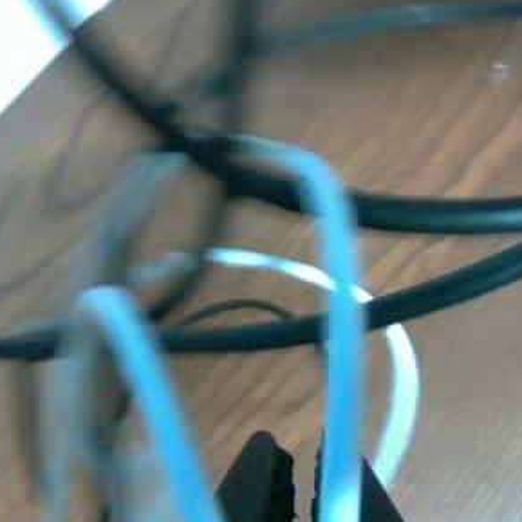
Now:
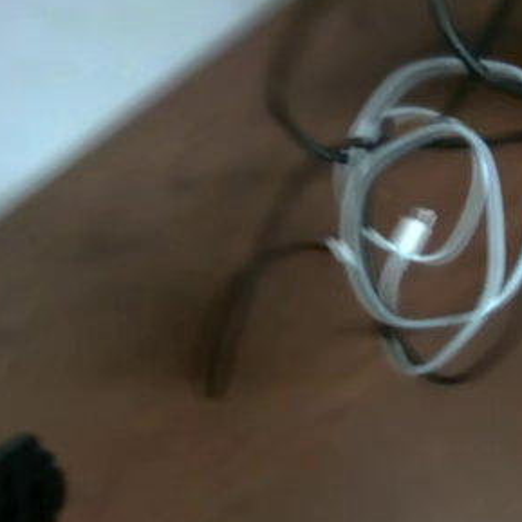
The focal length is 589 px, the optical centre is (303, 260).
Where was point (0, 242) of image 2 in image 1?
out of view
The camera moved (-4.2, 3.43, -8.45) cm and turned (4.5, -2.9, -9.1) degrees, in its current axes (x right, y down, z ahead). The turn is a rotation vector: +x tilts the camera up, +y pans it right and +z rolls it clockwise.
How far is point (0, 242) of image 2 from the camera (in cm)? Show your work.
Match in image 1: out of view, so can't triangulate
Depth by eye ≈ 51.9 cm
